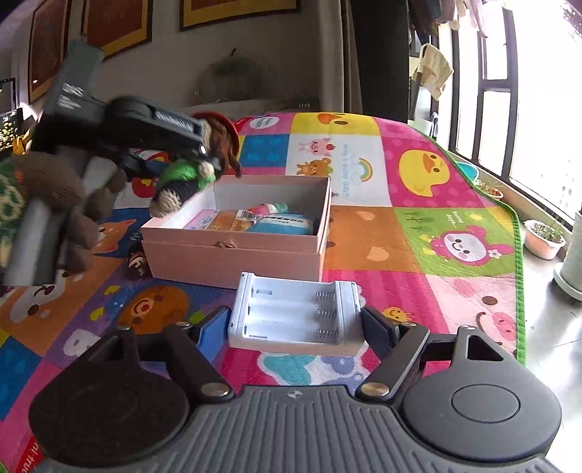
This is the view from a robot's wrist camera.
which one closer to camera, the point at (328, 166) or the point at (486, 76)?
=> The point at (328, 166).
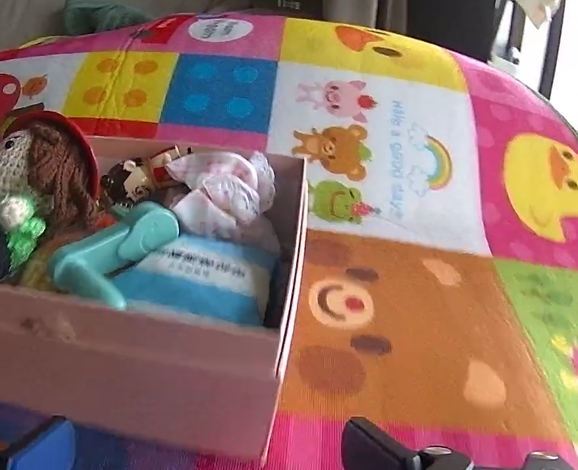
which one closer to camera, the point at (443, 191) or the point at (45, 8)?
=> The point at (443, 191).
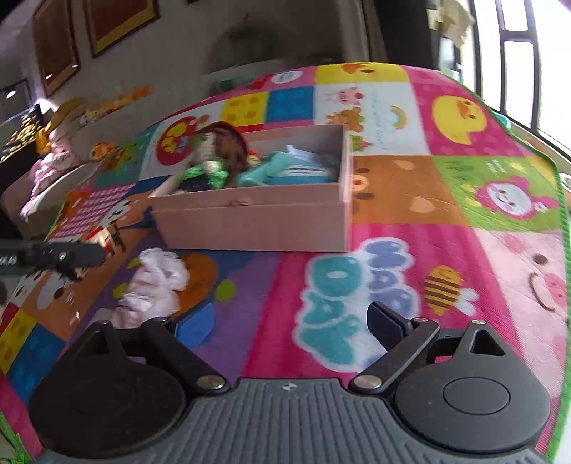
which one closer to camera, the point at (306, 268) or the point at (248, 45)?
=> The point at (306, 268).
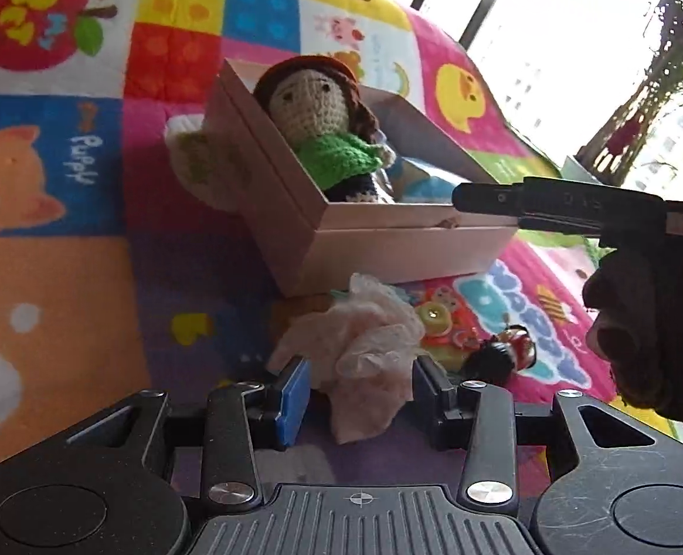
which one closer to camera, the point at (169, 511) or the point at (152, 190)?
=> The point at (169, 511).
